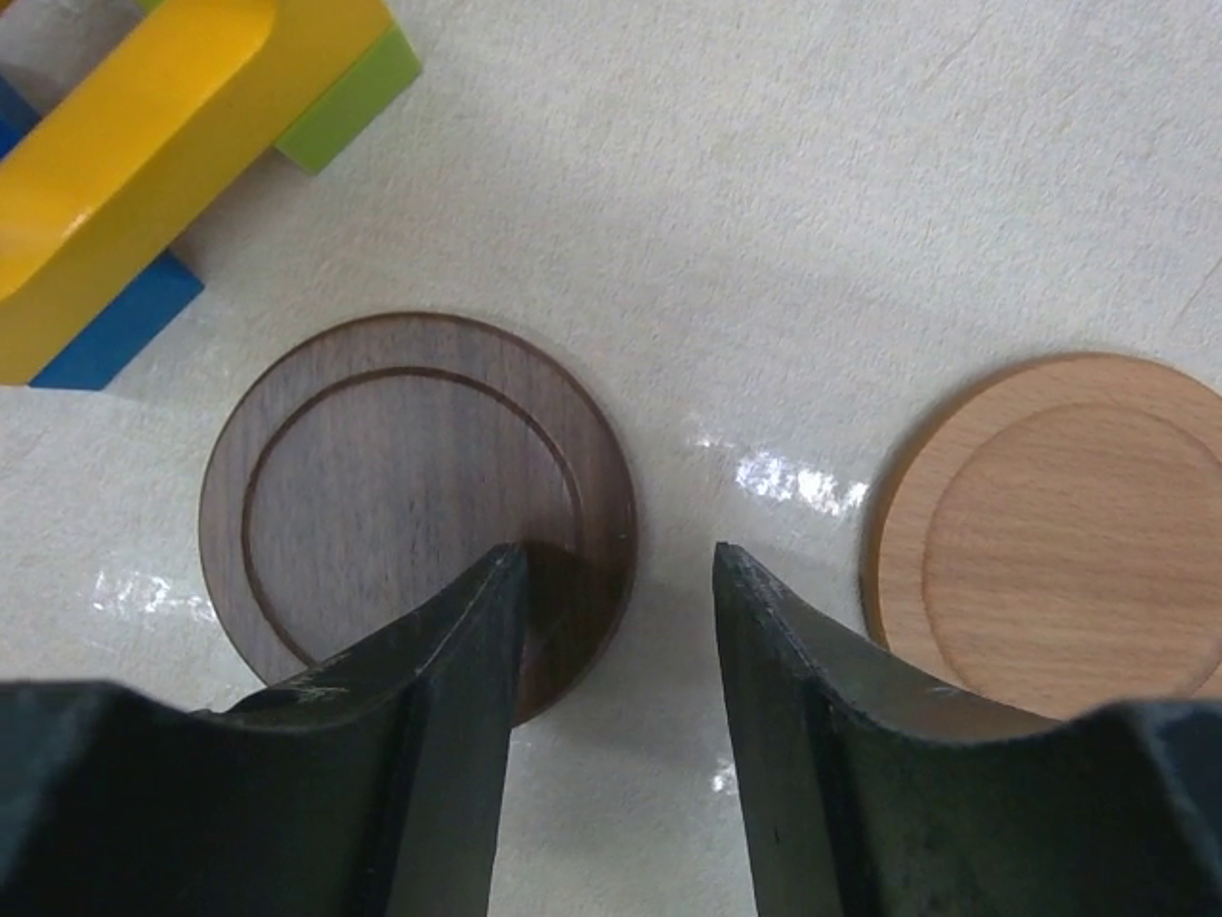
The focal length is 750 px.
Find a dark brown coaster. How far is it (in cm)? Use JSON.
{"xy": [409, 444], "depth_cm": 15.3}
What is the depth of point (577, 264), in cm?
15.6
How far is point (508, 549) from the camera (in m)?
0.142
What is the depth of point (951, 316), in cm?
15.7
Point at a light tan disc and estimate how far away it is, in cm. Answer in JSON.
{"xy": [1045, 564], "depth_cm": 15.6}
